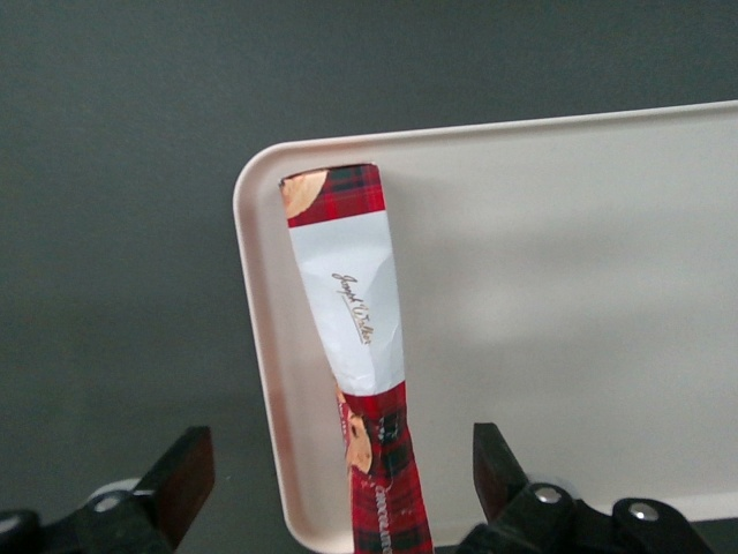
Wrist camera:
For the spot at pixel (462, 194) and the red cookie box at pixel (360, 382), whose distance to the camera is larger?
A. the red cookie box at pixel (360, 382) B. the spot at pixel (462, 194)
B
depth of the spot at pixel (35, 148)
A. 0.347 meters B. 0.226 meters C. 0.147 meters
B
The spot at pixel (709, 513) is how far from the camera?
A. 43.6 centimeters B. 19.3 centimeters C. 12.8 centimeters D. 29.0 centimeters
D
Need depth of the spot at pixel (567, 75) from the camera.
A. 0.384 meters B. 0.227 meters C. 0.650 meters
B
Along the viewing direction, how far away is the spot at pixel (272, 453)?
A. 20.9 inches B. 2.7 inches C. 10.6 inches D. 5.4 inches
C
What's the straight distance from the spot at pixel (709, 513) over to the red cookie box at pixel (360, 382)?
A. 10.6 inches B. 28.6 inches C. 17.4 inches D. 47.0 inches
A
